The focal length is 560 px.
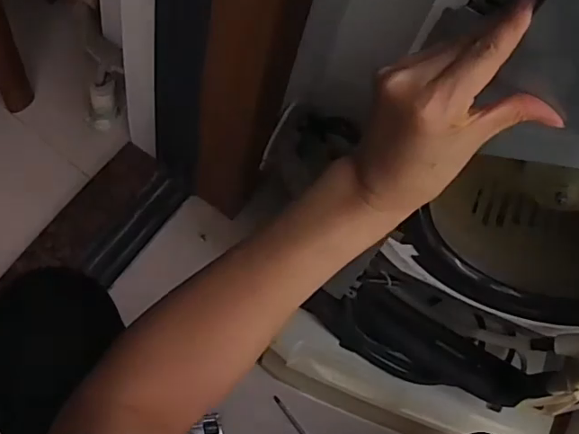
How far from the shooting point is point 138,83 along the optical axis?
823mm

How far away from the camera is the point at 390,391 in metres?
0.820

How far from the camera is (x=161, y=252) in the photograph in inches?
34.22

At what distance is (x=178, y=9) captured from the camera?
2.030ft

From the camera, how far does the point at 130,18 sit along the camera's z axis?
714 millimetres

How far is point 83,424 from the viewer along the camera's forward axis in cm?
28.2

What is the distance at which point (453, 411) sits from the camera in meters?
0.823

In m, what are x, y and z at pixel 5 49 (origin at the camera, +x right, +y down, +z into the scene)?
(-0.568, -0.318, 0.955)

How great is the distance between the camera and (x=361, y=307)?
0.818m

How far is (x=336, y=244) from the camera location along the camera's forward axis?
1.071 feet

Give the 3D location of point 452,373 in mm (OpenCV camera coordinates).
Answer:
(251, 248, 814)
